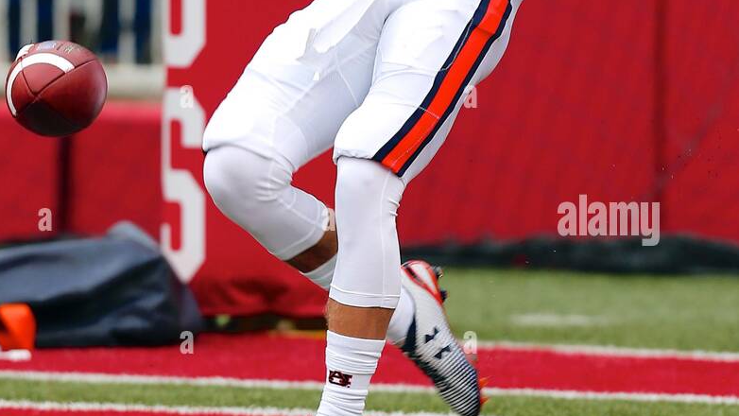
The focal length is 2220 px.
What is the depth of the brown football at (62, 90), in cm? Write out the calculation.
Edges: (4, 89), (107, 89)
True size: about 21.9 cm
Size in pixels = 107 - 4 = 103 px
Depth = focal length * true size / size in pixels = 2220 * 21.9 / 103 = 472.0 cm
